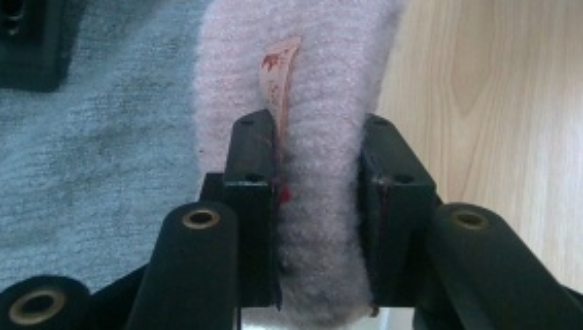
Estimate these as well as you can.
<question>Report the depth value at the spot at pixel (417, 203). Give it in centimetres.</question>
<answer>Looks like 7.7 cm.</answer>
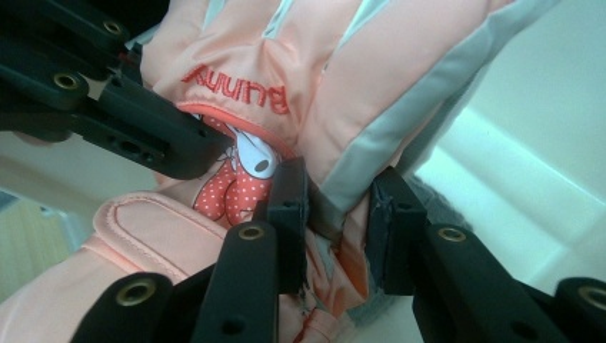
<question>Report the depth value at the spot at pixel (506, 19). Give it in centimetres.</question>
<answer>Looks like 6.7 cm.</answer>
